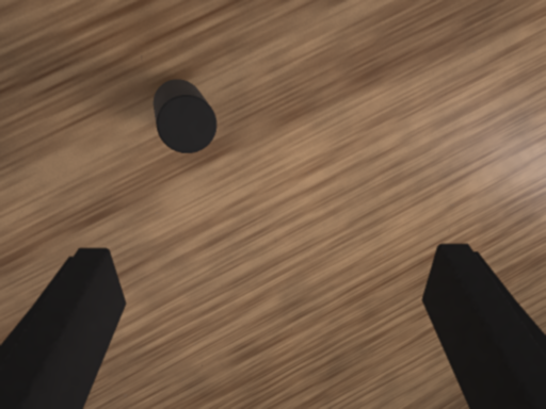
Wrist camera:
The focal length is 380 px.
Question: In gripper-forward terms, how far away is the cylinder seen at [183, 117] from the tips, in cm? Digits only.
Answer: 10.9

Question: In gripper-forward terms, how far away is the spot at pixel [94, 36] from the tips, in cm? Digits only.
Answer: 14.6

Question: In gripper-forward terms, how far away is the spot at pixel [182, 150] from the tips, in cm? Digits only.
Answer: 10.6

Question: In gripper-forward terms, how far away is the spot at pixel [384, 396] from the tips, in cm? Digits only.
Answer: 17.4

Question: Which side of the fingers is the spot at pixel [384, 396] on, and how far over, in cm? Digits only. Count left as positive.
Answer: -12.6

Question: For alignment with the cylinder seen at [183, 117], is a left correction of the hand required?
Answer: Yes

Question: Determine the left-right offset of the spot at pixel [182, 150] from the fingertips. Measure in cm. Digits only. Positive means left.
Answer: 4.4

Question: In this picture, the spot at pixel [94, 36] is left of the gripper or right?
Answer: left

